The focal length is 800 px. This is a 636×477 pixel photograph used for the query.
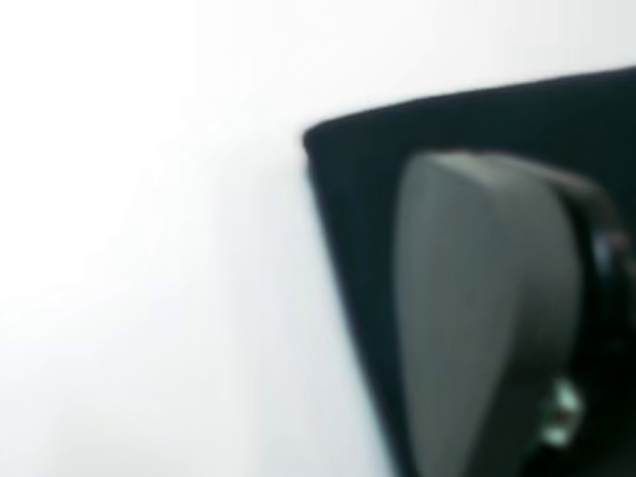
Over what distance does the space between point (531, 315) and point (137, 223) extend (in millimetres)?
129

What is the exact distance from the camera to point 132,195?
0.625 feet

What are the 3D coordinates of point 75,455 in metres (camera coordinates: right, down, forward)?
(-0.054, 0.049, 0.172)

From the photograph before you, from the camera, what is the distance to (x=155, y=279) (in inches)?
7.35

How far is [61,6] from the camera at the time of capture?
19.7cm

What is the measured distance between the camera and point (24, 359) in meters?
0.175

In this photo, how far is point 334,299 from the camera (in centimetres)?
19.5

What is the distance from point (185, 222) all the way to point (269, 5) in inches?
2.49

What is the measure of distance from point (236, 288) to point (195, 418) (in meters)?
0.032

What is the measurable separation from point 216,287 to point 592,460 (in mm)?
117

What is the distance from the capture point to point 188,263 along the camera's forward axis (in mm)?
189

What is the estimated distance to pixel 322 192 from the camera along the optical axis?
19.9 centimetres

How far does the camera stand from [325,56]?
0.212m

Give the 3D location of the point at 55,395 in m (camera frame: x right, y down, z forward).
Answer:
(-0.060, 0.036, 0.175)

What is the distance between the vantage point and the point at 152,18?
0.203 meters

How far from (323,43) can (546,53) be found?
0.061 meters

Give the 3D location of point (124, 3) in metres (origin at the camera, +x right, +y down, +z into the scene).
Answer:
(-0.050, -0.060, 0.202)
